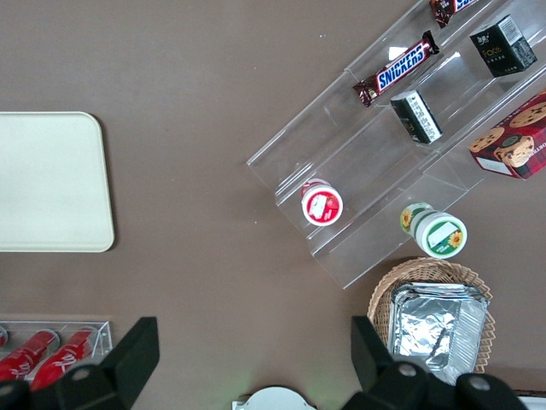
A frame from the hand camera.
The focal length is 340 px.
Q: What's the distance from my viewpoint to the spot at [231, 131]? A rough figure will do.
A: 578 millimeters, roughly.
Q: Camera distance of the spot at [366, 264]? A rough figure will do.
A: The camera is 573 millimeters from the spot at [366, 264].
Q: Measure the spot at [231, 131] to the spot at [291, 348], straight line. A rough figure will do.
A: About 439 millimeters apart.
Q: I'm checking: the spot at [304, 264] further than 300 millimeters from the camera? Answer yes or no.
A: yes
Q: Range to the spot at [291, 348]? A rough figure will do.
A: Its depth is about 680 millimeters.
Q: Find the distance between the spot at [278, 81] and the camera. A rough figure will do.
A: Its depth is about 556 millimeters.
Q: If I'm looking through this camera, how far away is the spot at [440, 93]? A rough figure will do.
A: I'd estimate 550 millimeters.
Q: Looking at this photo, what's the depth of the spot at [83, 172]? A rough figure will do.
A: Its depth is about 603 millimeters.
